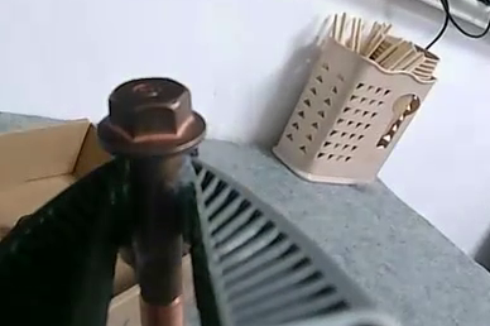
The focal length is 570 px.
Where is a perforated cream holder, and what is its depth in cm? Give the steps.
Pixel: (352, 114)
Endpoints: (322, 181), (377, 66)
Span in the image = sqrt((377 - 322)^2 + (181 - 66)^2) = 127 px
Actual span ≈ 14.9 cm
Distance from the camera = focal length * actual span / span in the image = 570 * 14.9 / 127 = 66.9 cm
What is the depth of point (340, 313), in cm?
8.2
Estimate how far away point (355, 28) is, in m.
0.665
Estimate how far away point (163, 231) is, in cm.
11.5
